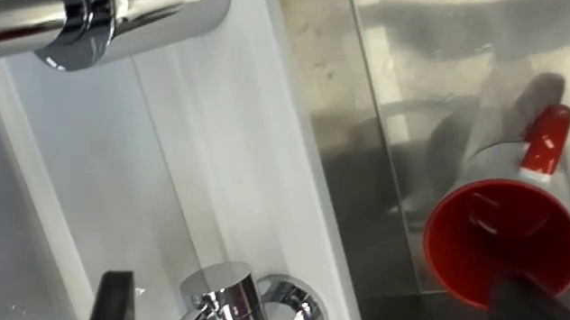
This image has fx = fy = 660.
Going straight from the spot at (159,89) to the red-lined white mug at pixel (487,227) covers 256 mm.
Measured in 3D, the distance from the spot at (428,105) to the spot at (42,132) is 307 mm.
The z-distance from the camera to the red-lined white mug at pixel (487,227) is 493 mm.
